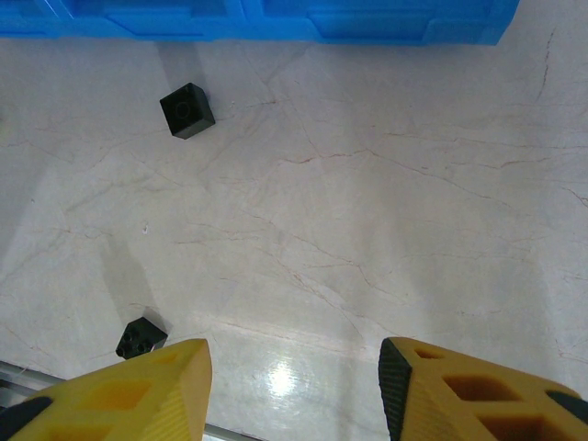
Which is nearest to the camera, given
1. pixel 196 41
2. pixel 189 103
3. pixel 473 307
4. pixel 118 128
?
pixel 473 307

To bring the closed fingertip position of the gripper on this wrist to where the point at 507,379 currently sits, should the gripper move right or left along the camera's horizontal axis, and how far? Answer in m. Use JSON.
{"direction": "right", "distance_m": 0.040}

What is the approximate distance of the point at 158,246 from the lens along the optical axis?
322 millimetres

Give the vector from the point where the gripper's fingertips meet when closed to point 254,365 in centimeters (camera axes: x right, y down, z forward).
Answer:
(-3.1, 8.5, 20.9)

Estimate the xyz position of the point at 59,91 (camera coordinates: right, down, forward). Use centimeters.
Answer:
(-22.2, -12.6, 34.5)

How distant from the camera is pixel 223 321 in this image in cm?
30.7

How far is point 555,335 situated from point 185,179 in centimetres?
29.9

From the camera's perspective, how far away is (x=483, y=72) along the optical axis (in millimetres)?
242

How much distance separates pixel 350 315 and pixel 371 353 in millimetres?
32

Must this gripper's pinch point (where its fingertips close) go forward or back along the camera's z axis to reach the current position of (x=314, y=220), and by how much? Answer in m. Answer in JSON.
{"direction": "forward", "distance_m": 0.188}

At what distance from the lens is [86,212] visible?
1.125 ft

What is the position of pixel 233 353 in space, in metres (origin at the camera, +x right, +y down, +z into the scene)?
(-0.048, 0.112, 0.306)

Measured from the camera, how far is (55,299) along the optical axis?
359mm

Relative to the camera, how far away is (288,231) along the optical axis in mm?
287

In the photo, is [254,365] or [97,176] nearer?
[254,365]

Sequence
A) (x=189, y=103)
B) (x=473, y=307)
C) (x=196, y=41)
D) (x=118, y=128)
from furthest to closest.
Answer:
(x=118, y=128) → (x=196, y=41) → (x=189, y=103) → (x=473, y=307)

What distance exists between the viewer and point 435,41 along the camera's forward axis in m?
0.23

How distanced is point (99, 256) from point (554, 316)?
0.37 meters

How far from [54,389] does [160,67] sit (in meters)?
0.30

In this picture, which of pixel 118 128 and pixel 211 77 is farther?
pixel 118 128

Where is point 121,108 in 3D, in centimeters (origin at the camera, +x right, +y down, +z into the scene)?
(-15.3, -10.3, 32.6)

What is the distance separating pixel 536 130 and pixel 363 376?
21.2 centimetres

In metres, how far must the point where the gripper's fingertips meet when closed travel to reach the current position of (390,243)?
0.19

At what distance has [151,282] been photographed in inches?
12.84

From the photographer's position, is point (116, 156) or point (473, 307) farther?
point (116, 156)

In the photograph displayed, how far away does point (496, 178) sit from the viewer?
0.24 m

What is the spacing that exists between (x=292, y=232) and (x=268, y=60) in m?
0.14
